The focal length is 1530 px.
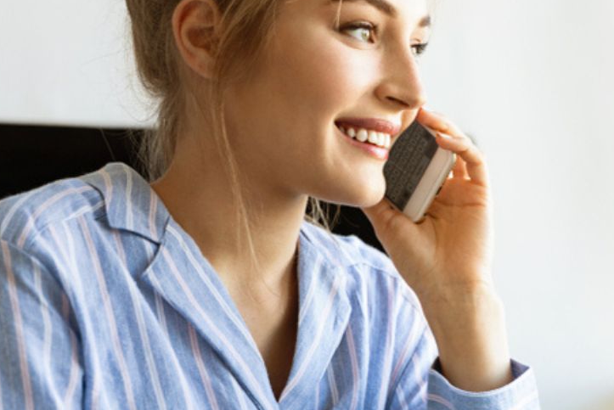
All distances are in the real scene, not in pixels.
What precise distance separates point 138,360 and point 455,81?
49.8 inches

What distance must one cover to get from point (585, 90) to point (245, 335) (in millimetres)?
1289

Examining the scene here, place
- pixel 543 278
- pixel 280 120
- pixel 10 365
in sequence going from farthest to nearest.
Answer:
1. pixel 543 278
2. pixel 280 120
3. pixel 10 365

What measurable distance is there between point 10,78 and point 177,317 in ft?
3.59

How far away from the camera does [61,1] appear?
2.30 metres

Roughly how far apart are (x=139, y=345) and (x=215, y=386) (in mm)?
74

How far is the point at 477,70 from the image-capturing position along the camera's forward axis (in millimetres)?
2408

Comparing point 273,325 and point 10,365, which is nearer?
point 10,365

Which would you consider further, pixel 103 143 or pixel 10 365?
pixel 103 143

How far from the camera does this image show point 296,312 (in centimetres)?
139

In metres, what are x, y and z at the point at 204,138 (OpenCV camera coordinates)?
(-0.09, -0.06, 1.38)

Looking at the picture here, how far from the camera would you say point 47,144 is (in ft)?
8.17

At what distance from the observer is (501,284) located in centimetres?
238

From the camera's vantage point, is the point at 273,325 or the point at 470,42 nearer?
the point at 273,325

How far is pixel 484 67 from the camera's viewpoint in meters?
2.41

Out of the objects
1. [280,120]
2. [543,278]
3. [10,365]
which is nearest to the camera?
[10,365]

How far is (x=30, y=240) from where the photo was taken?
119 cm

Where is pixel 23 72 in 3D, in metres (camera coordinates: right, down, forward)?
(-0.41, -0.19, 2.28)

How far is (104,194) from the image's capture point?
1301 mm

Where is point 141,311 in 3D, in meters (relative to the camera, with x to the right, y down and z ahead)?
(-0.13, 0.09, 1.25)

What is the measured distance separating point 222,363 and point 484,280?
27cm

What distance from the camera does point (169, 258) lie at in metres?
1.29

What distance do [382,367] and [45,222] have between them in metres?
0.35
